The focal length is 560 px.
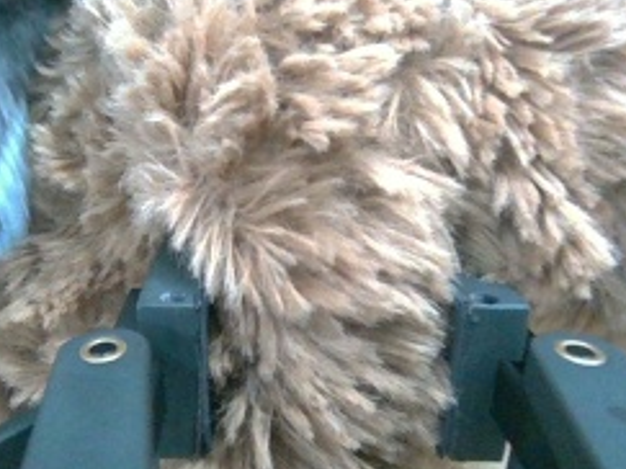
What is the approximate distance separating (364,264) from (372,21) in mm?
32

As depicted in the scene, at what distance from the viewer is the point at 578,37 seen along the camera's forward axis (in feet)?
0.265

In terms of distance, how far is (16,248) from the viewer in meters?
0.097

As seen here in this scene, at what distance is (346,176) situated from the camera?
0.076m

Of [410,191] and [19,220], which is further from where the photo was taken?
[19,220]

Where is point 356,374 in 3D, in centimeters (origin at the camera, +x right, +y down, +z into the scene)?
(0.6, 1.9, 7.7)

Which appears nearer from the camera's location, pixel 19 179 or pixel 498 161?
pixel 498 161

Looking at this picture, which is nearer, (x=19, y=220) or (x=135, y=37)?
(x=135, y=37)

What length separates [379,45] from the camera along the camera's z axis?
0.076 meters

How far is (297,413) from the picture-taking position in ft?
0.251

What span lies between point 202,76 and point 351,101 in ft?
0.067

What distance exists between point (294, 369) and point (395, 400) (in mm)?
15

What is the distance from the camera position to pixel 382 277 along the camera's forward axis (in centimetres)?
7.6

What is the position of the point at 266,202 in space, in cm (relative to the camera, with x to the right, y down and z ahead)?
(-0.6, -0.4, 7.5)

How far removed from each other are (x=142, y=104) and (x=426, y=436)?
0.202ft

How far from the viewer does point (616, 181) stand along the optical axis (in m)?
0.084

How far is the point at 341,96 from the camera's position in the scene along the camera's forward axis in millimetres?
75

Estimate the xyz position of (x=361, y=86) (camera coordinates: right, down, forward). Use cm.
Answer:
(0.6, -2.0, 7.5)

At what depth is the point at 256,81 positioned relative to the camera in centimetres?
7.3

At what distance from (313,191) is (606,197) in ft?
0.143

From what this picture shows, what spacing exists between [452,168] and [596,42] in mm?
27
